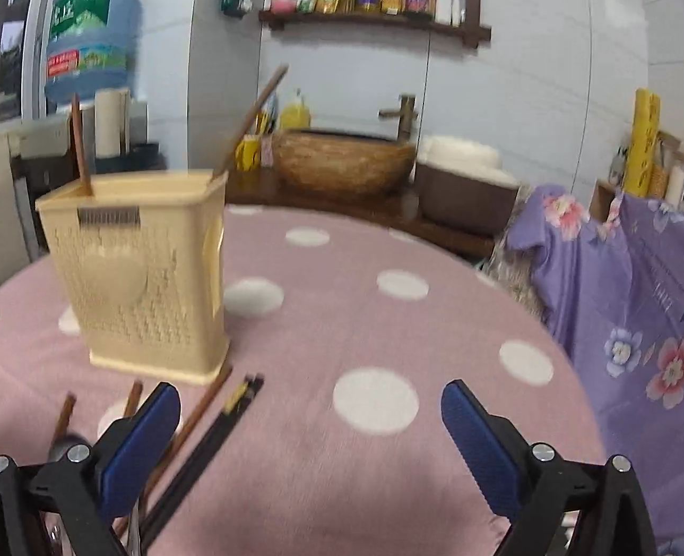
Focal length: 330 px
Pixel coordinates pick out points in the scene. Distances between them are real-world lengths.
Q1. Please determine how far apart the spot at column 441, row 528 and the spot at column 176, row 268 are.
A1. 24 centimetres

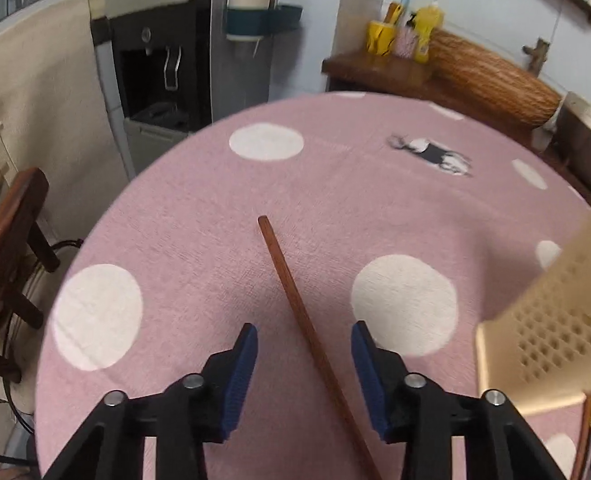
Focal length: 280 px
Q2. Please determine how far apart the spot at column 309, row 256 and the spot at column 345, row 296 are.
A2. 3 centimetres

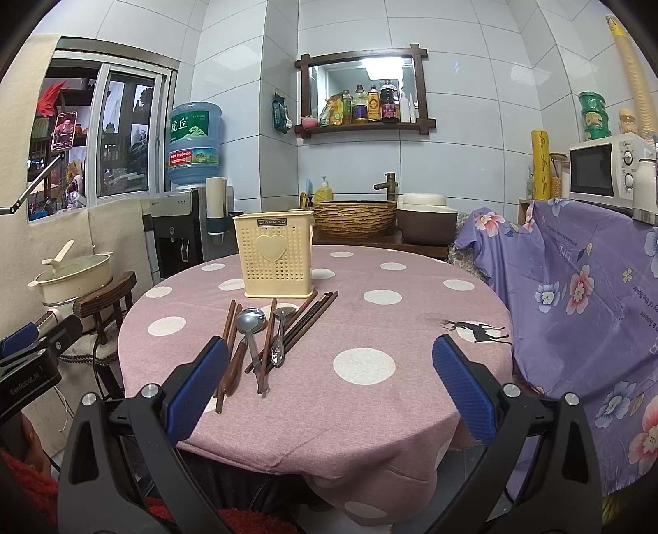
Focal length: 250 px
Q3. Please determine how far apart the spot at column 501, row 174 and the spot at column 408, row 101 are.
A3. 63 centimetres

